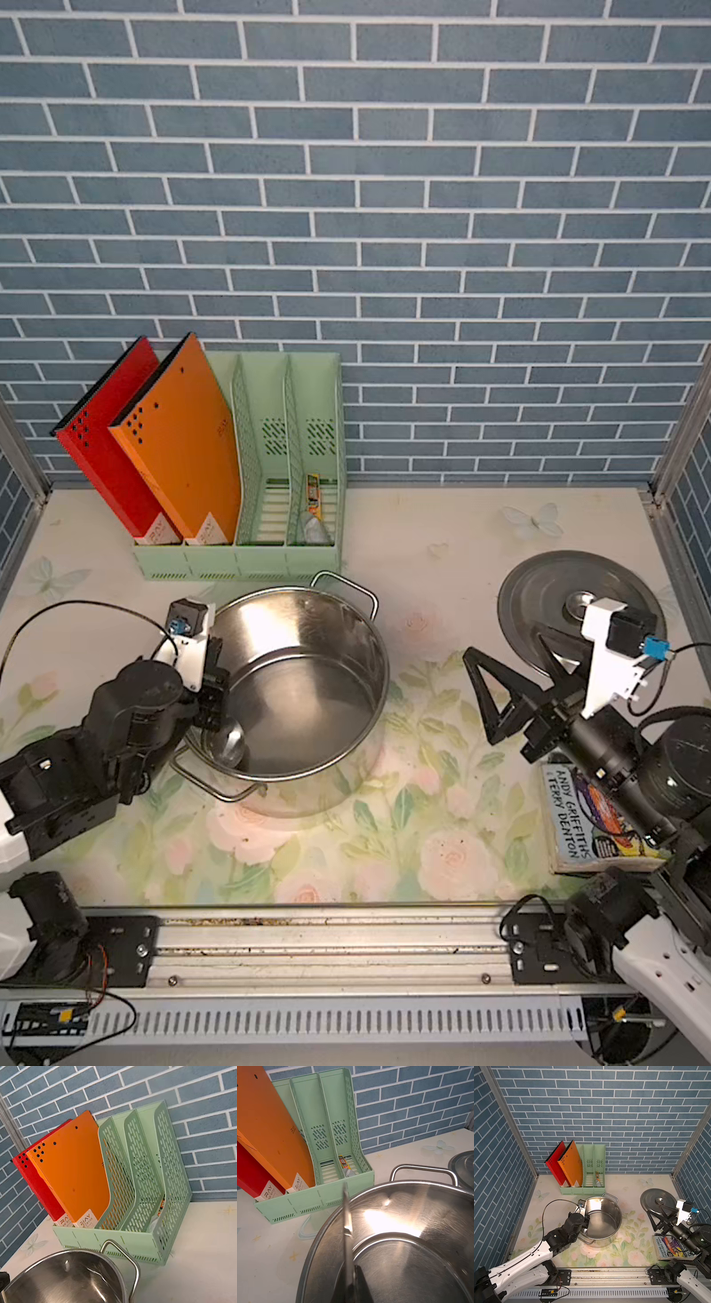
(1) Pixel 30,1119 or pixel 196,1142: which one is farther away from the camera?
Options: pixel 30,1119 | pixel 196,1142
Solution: pixel 30,1119
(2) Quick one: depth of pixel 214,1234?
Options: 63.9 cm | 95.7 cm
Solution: 63.9 cm
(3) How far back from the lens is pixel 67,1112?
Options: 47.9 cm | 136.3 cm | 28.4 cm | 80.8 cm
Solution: 80.8 cm
